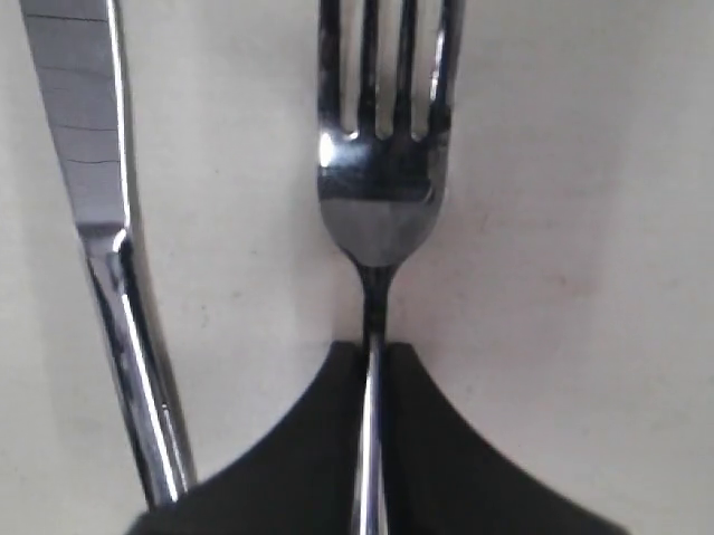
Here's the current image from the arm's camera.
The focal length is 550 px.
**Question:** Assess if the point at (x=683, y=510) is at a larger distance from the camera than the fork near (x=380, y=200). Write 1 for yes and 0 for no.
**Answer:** 1

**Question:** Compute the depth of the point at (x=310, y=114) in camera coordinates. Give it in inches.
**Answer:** That's 4.0 in.

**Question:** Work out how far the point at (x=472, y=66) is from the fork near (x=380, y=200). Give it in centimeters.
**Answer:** Somewhere around 2.9 cm.

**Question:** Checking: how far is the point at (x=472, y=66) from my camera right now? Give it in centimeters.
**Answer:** The depth is 9.7 cm.

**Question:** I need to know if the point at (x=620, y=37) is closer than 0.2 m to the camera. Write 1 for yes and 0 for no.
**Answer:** 1

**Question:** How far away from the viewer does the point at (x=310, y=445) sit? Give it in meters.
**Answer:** 0.077 m.

